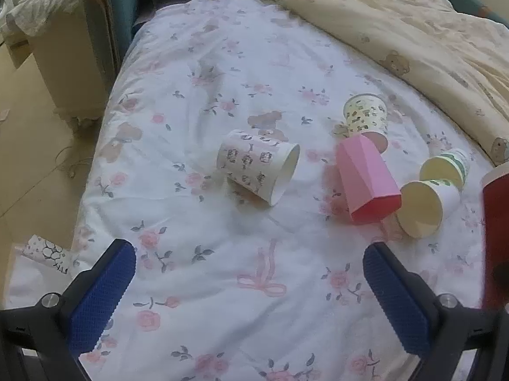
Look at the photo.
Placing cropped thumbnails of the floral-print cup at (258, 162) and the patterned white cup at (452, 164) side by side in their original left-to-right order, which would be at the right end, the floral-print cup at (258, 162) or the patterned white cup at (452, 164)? The patterned white cup.
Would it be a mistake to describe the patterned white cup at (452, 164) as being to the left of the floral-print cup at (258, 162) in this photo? Yes.
